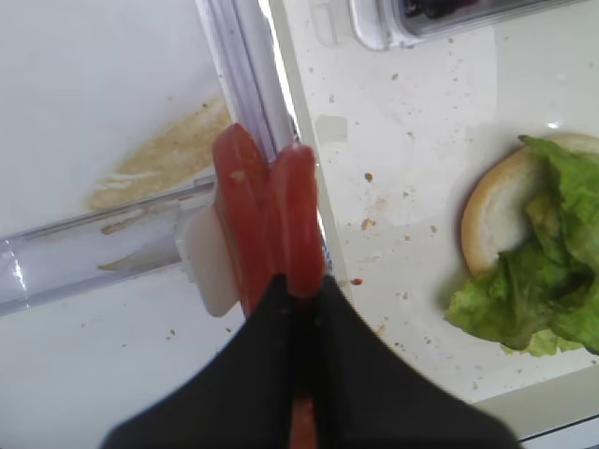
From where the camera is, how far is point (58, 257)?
0.681 feet

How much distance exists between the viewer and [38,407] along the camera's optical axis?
0.231m

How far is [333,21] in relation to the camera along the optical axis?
0.188 meters

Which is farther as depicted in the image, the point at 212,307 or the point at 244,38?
the point at 244,38

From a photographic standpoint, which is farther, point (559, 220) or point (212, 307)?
point (559, 220)

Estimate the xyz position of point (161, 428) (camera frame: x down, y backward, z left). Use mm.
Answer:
(27, -56, 17)

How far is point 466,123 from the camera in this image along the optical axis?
21.0cm

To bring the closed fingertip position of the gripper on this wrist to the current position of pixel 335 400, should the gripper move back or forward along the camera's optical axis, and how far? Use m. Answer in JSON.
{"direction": "back", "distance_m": 0.057}

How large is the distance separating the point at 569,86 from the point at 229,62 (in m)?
0.153

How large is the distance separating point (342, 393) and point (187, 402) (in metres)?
0.022

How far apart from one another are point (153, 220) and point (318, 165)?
0.079 m

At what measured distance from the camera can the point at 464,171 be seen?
0.218 meters

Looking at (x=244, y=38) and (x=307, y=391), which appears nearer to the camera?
(x=307, y=391)

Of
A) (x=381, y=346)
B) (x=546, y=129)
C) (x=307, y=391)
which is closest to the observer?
(x=381, y=346)

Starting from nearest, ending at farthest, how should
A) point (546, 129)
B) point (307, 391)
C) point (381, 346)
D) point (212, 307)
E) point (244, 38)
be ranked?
point (381, 346) < point (307, 391) < point (212, 307) < point (244, 38) < point (546, 129)

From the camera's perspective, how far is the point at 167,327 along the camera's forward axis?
22.6 cm

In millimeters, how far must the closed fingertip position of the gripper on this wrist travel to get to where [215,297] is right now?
52

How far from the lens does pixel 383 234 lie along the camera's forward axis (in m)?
0.224

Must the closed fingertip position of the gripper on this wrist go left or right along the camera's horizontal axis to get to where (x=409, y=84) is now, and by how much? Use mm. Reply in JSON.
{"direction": "right", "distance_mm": 46}

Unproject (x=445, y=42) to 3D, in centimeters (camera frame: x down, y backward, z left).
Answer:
(-6.8, -19.7, -6.2)

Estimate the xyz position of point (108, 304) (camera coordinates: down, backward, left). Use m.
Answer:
(0.048, -0.218, 0.091)

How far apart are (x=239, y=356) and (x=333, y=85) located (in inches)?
5.65

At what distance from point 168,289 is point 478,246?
0.148 metres

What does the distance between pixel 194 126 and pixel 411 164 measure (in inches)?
3.92

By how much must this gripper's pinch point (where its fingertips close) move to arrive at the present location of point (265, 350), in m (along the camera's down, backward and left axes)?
(-0.002, 0.041, 0.007)

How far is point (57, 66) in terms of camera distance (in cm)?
18.2

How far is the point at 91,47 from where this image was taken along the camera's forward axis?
0.182 meters
